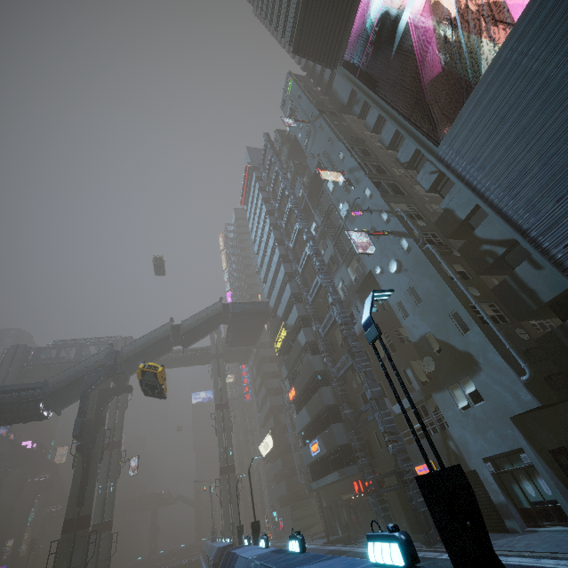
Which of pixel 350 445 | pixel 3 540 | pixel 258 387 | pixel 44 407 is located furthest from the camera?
pixel 3 540

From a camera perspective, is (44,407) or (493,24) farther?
(44,407)

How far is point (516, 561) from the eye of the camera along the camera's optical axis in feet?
32.3

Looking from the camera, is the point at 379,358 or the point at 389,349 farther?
the point at 389,349

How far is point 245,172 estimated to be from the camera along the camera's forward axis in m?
49.1

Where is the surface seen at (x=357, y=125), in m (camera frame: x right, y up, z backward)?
(9.72, 20.80, -37.39)

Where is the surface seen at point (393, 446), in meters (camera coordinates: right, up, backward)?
(6.60, -9.81, -17.18)

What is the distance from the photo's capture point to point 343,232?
2633 centimetres

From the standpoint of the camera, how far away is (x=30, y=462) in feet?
229

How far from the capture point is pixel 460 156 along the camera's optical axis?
43.2 ft

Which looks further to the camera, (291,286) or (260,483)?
(260,483)

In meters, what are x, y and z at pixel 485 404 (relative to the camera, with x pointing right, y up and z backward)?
(9.82, -5.88, -13.85)

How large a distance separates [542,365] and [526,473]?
4.80m

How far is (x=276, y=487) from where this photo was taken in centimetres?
4582

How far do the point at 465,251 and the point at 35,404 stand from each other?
39.4 meters

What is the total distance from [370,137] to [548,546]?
3563 centimetres

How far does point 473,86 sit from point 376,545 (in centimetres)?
4182

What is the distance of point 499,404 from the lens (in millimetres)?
13252

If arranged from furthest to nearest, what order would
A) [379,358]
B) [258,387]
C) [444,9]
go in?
[258,387] > [444,9] > [379,358]

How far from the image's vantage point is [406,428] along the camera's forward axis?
20.2 metres

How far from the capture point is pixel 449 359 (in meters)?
15.7

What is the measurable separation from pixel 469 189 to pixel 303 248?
23.2m

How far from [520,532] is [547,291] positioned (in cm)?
1066
